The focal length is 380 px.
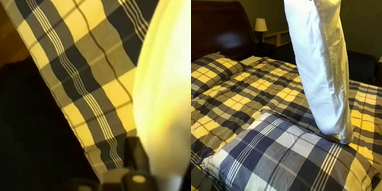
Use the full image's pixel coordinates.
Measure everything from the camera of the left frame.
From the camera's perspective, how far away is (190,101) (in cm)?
14.0

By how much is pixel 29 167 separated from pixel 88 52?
0.910 m

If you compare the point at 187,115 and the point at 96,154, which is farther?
the point at 96,154

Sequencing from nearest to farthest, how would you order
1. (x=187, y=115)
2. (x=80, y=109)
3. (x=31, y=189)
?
1. (x=187, y=115)
2. (x=80, y=109)
3. (x=31, y=189)

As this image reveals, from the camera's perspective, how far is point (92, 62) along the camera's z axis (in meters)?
1.126

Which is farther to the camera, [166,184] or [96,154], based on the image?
[96,154]

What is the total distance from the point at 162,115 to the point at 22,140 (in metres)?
1.741

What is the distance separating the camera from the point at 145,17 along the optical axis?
3.125ft

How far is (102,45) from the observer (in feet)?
3.521

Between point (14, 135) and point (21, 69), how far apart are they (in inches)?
12.62

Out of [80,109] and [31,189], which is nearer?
[80,109]

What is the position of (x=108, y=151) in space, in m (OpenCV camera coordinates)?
(0.040, 0.185, 1.244)

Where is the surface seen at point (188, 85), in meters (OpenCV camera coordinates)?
(0.033, -0.003, 0.140)

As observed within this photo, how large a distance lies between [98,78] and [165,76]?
0.994 metres

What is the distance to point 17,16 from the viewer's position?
127.2cm

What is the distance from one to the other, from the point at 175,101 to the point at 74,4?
97.8cm

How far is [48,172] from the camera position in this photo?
1.825 meters

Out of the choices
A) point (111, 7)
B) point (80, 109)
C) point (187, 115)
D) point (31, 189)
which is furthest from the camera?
point (31, 189)

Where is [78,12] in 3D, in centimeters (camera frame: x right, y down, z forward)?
(-4.7, -23.0, 108.2)

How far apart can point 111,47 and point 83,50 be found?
10.6cm

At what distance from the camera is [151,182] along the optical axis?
0.125 meters

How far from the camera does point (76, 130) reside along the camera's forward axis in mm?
1312

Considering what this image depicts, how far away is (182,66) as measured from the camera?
0.139 meters
